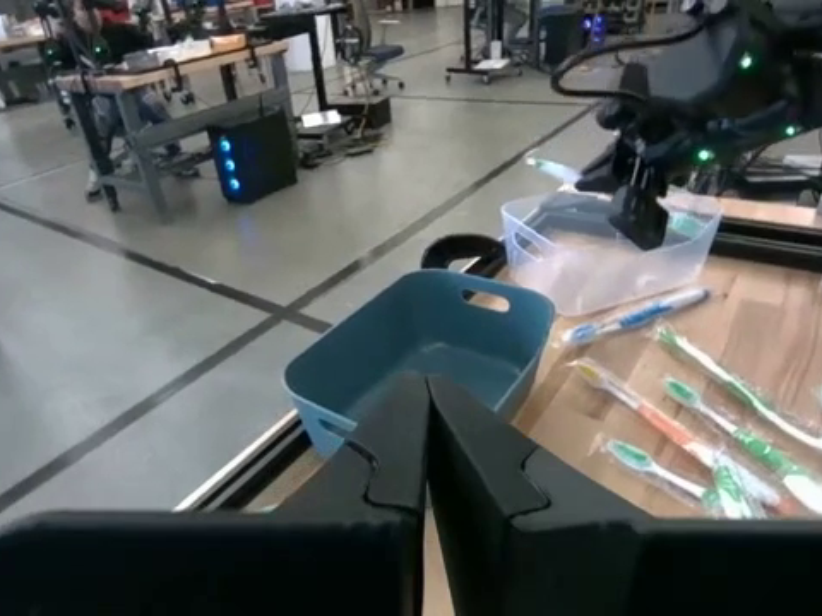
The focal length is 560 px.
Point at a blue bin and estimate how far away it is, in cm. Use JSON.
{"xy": [418, 331], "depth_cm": 53.5}
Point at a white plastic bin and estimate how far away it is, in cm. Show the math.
Pixel: (574, 262)
Opposite edges: (508, 254), (708, 251)
Size in the image = √((708 − 508)² + (254 − 251)²) = 200 px
Actual size ≈ 19.4 cm
Depth = focal length × actual size / size in the image = 560 × 19.4 / 200 = 54.3 cm
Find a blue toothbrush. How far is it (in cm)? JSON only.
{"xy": [685, 298], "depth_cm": 55.8}
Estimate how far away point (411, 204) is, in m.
3.254
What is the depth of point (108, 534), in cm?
3.5
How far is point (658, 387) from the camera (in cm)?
46.4
